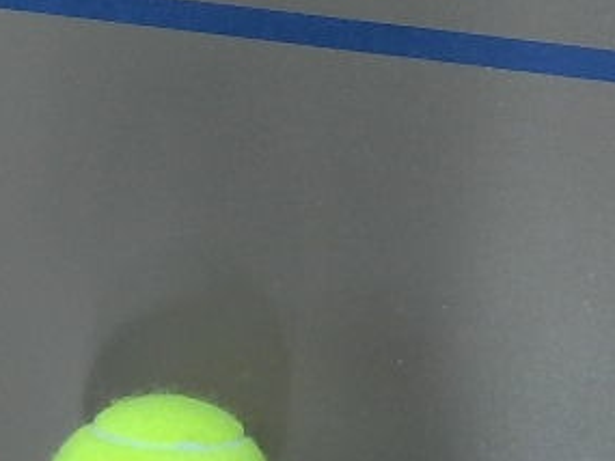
1. what depth is point (61, 1) at
(A) 336 millimetres (B) 215 millimetres
A
2. So how far is point (61, 1) from point (454, 261)?
(A) 96 millimetres (B) 154 millimetres (C) 60 millimetres
B
3. What's the range from the camera to point (275, 173)?
(A) 331 millimetres (B) 165 millimetres
A
4. What's the depth to point (454, 261)?
(A) 324 millimetres (B) 698 millimetres
A
5. please estimate depth for point (577, 39)
(A) 170 millimetres (B) 53 millimetres (C) 95 millimetres (D) 306 millimetres
D
